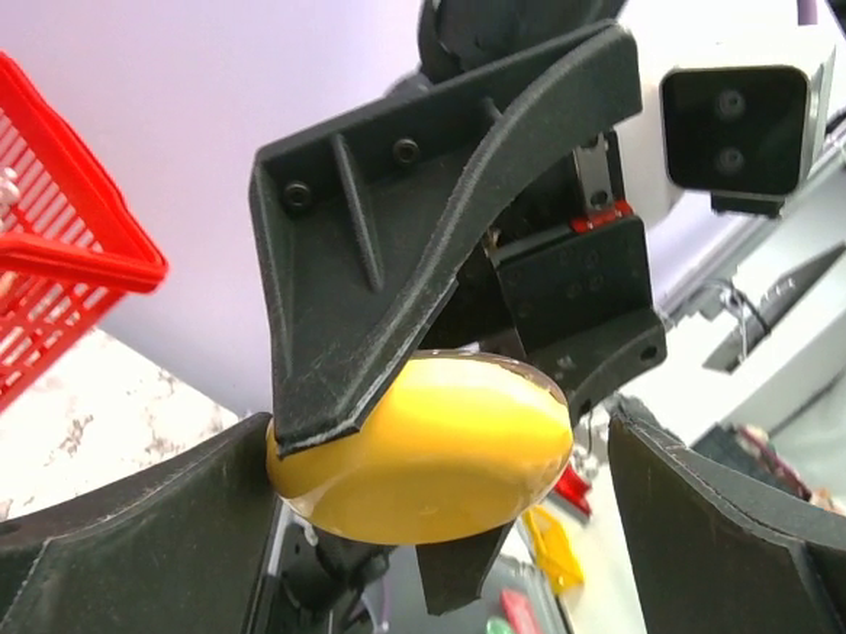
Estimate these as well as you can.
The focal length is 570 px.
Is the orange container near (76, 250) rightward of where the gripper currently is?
No

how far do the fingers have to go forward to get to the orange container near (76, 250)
Looks like 8.3 inches.

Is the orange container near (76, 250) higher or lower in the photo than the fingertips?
The orange container near (76, 250) is higher in the photo.

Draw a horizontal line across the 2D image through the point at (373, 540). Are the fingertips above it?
Yes.

